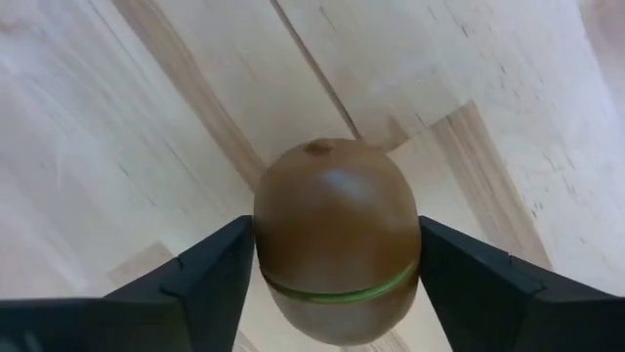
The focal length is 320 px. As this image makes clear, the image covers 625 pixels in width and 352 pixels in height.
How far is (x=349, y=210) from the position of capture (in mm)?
79

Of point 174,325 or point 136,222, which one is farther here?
point 136,222

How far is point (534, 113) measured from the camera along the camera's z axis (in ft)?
0.389

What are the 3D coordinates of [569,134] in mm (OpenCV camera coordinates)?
(100, -15, 121)

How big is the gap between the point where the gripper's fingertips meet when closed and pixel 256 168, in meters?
0.040

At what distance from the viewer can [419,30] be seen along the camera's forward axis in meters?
0.110

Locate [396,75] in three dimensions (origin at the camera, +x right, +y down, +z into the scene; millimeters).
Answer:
(31, -35, 114)

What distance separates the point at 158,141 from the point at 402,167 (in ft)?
0.305

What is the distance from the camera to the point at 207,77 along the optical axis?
0.112 meters

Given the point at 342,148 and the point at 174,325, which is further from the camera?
the point at 342,148

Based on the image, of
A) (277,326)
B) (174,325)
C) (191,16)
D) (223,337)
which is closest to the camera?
(174,325)

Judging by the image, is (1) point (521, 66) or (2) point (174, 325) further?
(1) point (521, 66)

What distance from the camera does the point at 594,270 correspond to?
13.8 centimetres

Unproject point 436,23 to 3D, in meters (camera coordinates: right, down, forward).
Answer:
(0.043, -0.052, 0.109)

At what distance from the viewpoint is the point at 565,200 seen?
0.423ft

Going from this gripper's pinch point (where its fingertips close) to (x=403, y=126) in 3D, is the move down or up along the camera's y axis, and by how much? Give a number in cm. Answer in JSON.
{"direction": "up", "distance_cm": 3.6}

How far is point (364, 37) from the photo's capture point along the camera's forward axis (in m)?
0.110

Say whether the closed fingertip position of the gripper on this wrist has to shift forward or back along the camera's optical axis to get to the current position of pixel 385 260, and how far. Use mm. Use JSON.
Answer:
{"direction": "back", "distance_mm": 28}

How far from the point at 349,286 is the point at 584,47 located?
0.392 ft

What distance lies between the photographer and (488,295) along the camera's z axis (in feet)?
0.229

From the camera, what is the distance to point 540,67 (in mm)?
114

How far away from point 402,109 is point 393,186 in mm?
44

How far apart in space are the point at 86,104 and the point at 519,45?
157 millimetres

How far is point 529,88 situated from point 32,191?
19.3 cm

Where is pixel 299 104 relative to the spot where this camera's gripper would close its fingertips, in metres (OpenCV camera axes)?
(-0.015, -0.044, 0.006)

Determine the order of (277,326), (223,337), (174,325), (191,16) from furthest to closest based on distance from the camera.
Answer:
(277,326), (191,16), (223,337), (174,325)

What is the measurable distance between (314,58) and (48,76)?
0.094 meters
